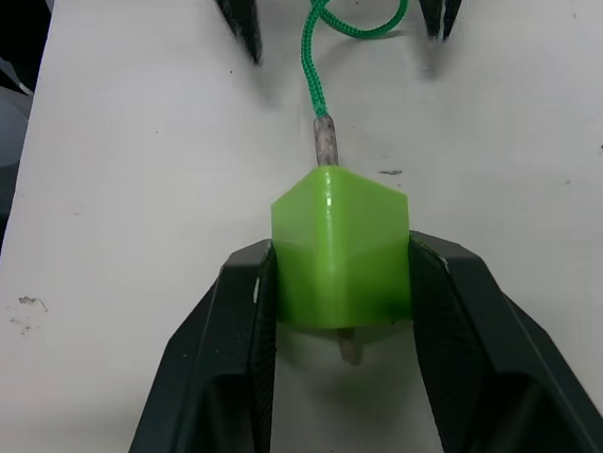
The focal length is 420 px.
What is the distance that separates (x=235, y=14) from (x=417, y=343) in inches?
3.31

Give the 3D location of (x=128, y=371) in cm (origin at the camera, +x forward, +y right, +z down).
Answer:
(9.5, -4.0, 3.3)

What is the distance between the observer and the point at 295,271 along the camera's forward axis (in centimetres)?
8.6

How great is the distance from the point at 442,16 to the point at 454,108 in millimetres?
25

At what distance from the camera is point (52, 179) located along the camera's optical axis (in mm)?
112

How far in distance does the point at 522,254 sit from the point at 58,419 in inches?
4.52

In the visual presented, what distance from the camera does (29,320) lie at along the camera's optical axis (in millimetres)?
100

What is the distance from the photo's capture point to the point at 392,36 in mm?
124

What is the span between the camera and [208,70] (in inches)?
4.83

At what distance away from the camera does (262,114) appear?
117 millimetres

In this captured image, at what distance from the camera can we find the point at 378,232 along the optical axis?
0.283ft

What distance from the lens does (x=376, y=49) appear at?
12.3 cm

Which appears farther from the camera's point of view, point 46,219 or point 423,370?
point 46,219

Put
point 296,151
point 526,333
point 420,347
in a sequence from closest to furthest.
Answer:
point 526,333
point 420,347
point 296,151

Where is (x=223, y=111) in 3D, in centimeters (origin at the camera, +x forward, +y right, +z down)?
(11.8, -2.2, -3.3)

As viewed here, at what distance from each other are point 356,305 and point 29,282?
0.082 metres

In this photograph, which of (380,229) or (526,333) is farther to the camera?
(380,229)

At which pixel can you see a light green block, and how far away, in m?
[336, 250], 0.078 m
